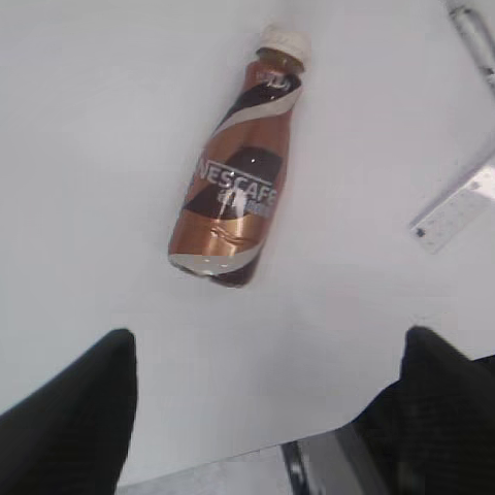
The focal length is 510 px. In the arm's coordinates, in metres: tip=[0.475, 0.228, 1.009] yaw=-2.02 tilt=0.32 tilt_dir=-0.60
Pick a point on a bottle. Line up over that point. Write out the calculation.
Bottle: pixel (222, 227)
Spot straight below the gripper: (250, 267)
Gap right in the picture ~ -0.017 m
Gap up in the picture ~ 0.025 m
Picture right, in the arm's axes = (cos(yaw), sin(yaw)) = (cos(-2.02), sin(-2.02)) = (-0.434, -0.901)
Picture up, in the arm's axes = (-sin(yaw), cos(yaw)) = (0.901, -0.434)
Move = gap right * picture right + gap up * picture up = -0.017 * (-0.434, -0.901) + 0.025 * (0.901, -0.434) = (0.030, 0.004) m
New position = tip + move = (0.475, 0.228) + (0.030, 0.004) = (0.505, 0.232) m
Length of the move = sqrt(0.030**2 + 0.004**2) = 0.030 m
Lined up already (within 0.02 m)? 0.030 >= 0.02, so no
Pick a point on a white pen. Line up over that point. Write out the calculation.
White pen: pixel (467, 20)
Spot straight below the gripper: (250, 267)
Gap right in the picture ~ 0.147 m
Gap up in the picture ~ 0.164 m
Picture right, in the arm's axes = (cos(yaw), sin(yaw)) = (cos(-2.02), sin(-2.02)) = (-0.434, -0.901)
Picture up, in the arm's axes = (-sin(yaw), cos(yaw)) = (0.901, -0.434)
Move = gap right * picture right + gap up * picture up = 0.147 * (-0.434, -0.901) + 0.164 * (0.901, -0.434) = (0.084, -0.204) m
New position = tip + move = (0.475, 0.228) + (0.084, -0.204) = (0.559, 0.024) m
Length of the move = sqrt(0.084**2 + (-0.204)**2) = 0.221 m
Lined up already (within 0.02 m)? 0.221 >= 0.02, so no
